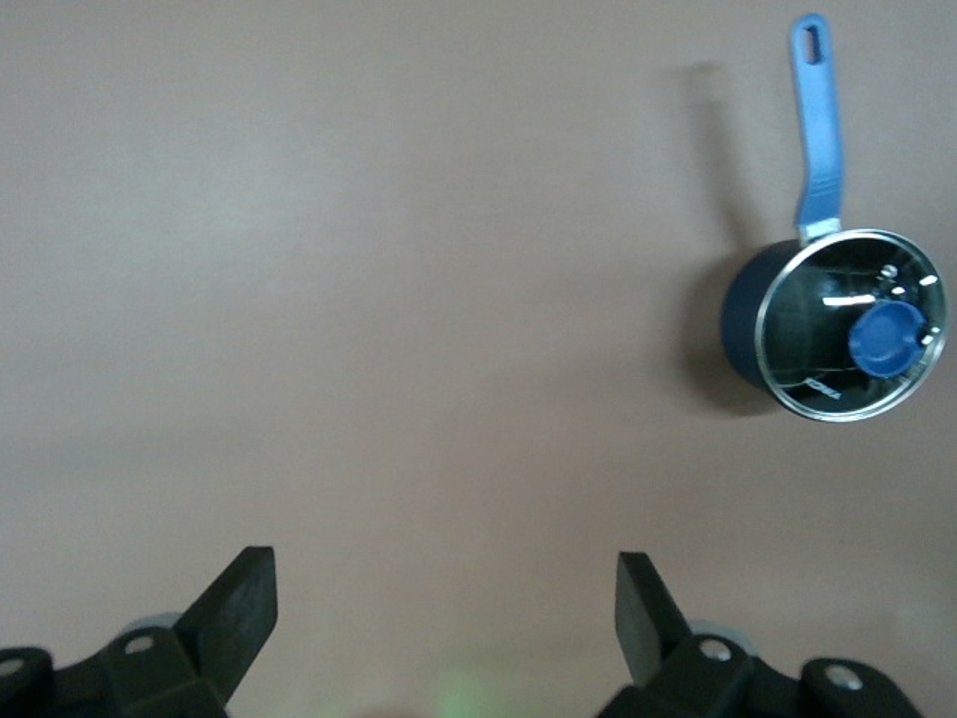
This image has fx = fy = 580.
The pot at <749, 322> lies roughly 44.1 centimeters from the fingertips.
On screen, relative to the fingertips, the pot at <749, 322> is higher.
